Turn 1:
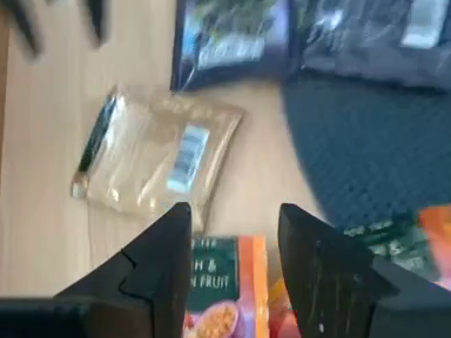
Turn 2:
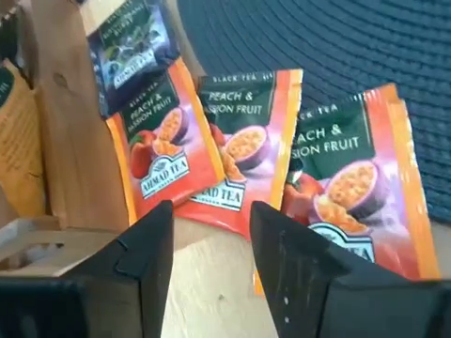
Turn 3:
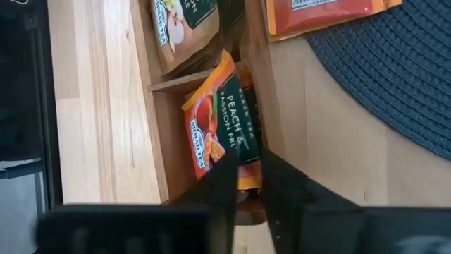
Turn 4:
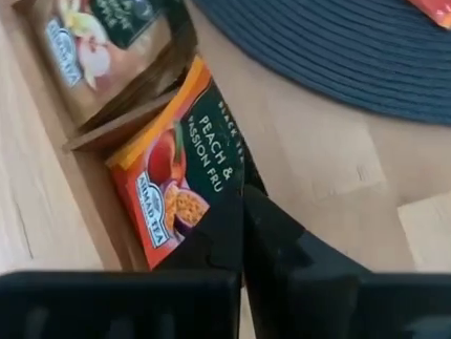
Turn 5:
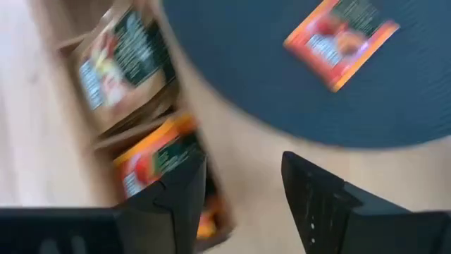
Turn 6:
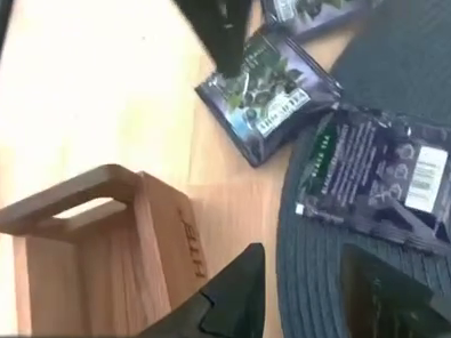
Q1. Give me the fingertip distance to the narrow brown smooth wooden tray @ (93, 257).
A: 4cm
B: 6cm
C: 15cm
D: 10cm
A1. C: 15cm

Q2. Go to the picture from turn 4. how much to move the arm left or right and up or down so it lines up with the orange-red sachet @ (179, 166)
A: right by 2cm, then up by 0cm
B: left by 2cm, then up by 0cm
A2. B: left by 2cm, then up by 0cm

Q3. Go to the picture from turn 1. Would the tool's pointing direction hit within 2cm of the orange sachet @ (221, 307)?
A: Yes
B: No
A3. B: No

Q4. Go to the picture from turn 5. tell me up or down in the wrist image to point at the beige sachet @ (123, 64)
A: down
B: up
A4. B: up

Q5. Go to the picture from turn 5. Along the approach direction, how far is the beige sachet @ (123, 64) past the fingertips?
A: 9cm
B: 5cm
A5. B: 5cm

